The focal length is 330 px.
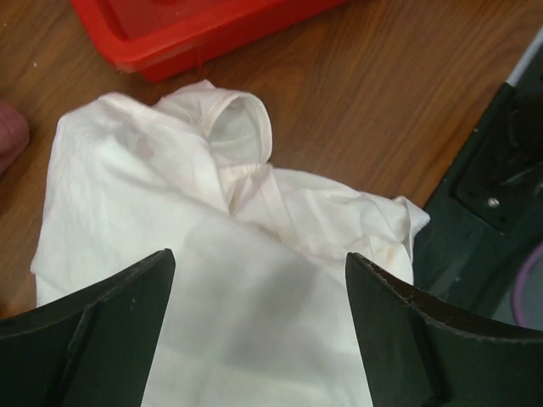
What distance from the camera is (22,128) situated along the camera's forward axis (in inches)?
9.31

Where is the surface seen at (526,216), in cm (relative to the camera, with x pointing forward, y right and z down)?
(31.9, 24.4, 1.0)

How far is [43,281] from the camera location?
19.2cm

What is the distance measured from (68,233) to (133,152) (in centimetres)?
6.3

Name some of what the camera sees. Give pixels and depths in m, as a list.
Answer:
- wood table [382,102]: 0.306 m

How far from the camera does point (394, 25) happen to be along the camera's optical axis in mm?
311

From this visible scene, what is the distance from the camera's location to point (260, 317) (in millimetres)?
178

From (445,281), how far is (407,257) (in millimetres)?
55

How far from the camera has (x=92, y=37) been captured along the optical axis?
0.193m

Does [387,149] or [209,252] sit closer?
[209,252]

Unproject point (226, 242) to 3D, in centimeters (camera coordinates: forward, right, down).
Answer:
(18.0, -2.8, 2.0)

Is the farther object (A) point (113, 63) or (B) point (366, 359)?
(A) point (113, 63)

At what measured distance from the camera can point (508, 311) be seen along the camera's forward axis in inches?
12.33

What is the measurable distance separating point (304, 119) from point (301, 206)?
0.290ft

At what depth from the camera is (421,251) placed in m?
0.302

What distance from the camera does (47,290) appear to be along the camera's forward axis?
190 mm

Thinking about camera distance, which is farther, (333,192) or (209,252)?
(333,192)

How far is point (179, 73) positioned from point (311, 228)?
170mm
